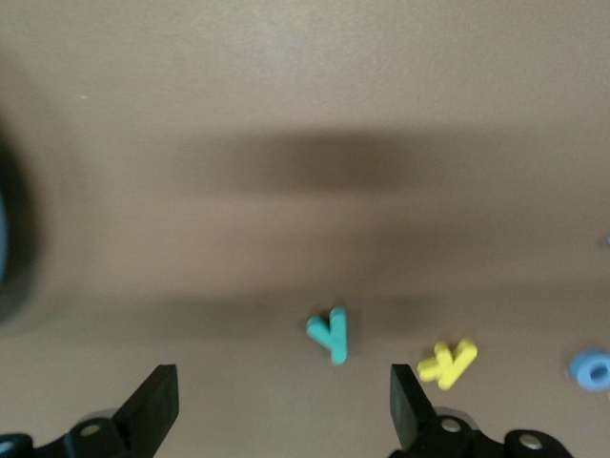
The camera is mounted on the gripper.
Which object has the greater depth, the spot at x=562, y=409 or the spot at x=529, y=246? The spot at x=562, y=409
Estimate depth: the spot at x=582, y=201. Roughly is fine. About 0.19 metres
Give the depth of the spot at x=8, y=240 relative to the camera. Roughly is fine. About 0.21 metres
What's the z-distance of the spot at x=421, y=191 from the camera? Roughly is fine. About 0.19 metres
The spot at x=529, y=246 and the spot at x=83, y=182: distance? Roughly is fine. About 0.24 metres
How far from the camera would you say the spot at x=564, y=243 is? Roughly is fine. About 0.20 metres
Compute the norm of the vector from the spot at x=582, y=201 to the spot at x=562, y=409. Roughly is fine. About 0.14 metres
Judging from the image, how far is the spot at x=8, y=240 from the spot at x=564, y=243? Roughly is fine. About 0.31 metres
